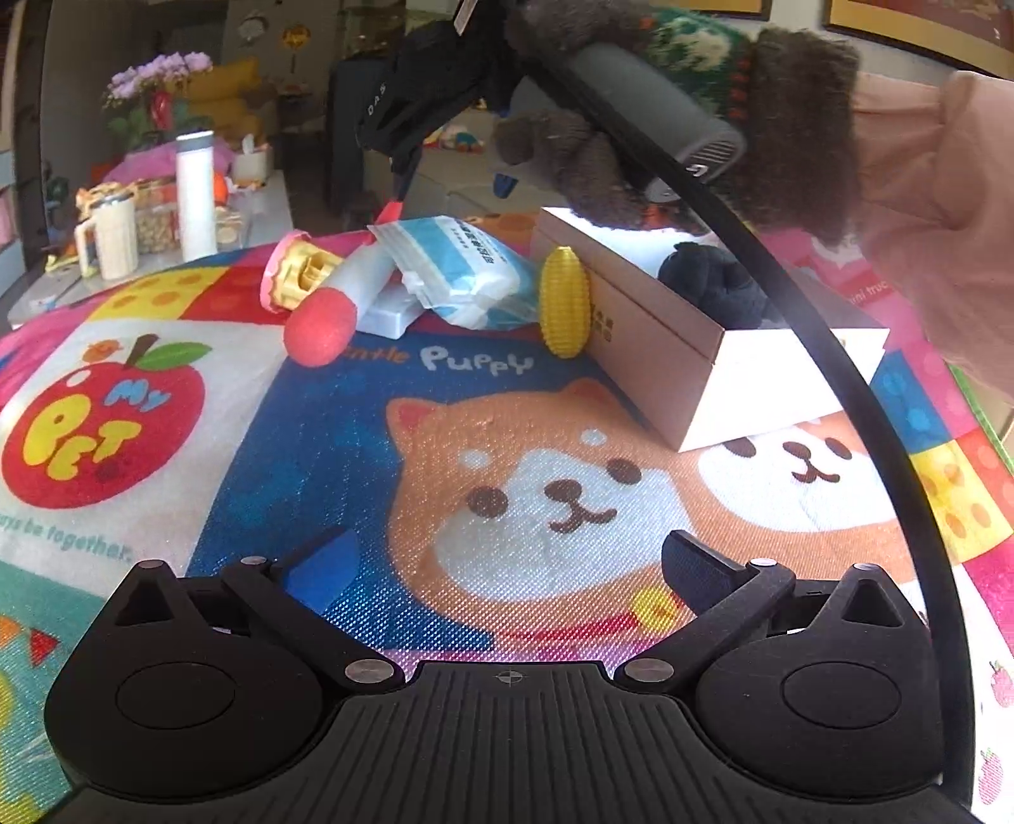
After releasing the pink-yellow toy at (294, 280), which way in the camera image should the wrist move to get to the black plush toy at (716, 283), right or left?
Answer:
right
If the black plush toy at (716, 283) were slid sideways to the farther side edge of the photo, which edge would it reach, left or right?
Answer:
left
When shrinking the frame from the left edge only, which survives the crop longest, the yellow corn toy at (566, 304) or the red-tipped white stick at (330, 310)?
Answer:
the yellow corn toy
